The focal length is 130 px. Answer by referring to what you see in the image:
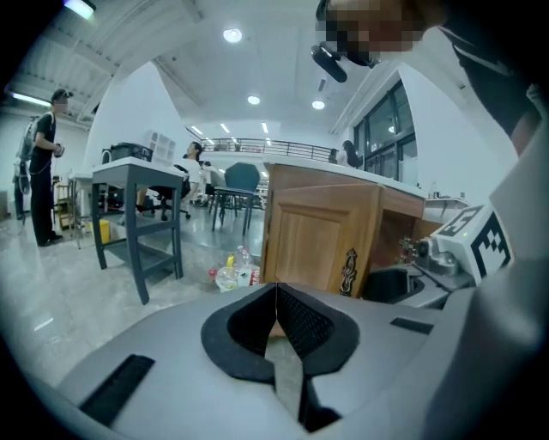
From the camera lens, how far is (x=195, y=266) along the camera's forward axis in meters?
0.789

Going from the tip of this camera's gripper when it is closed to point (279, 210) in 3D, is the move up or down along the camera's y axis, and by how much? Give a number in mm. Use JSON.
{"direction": "up", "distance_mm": 73}

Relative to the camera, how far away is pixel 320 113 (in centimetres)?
464.5

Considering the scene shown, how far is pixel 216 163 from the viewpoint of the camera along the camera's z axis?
5908 mm

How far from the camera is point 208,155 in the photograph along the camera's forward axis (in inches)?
227.82

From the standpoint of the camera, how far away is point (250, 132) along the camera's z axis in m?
5.731

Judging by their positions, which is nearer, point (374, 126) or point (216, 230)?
point (216, 230)

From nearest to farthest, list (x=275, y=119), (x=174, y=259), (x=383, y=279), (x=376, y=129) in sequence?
(x=383, y=279)
(x=174, y=259)
(x=376, y=129)
(x=275, y=119)

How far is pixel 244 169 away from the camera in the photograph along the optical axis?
1517mm

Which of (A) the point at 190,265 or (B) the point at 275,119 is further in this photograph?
(B) the point at 275,119

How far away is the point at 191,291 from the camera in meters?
0.678

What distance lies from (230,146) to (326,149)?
15.899 ft

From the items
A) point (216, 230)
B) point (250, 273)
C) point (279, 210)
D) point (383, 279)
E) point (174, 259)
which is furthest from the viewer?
point (216, 230)

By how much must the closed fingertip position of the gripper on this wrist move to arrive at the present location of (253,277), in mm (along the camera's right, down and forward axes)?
(-101, 203, 410)

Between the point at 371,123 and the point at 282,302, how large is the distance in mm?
6019

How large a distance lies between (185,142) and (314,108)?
528.2 cm

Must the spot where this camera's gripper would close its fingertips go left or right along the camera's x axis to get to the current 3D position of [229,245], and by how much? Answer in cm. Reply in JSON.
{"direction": "left", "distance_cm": 34.5}

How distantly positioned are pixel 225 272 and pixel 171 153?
4160mm

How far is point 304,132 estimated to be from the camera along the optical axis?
18.517 feet

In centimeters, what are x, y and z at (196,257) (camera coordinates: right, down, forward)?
(-53.5, 27.3, 78.3)

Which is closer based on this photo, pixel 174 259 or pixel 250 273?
pixel 250 273

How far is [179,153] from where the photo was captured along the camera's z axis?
3206 millimetres

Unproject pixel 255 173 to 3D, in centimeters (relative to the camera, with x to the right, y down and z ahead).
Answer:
(-24.7, -55.1, 153.7)

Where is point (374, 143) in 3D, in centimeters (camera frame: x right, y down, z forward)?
(343.5, -258.0, 343.5)

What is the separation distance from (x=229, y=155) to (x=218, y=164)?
0.747m

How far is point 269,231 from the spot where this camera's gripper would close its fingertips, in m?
0.250

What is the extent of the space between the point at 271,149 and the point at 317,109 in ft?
9.228
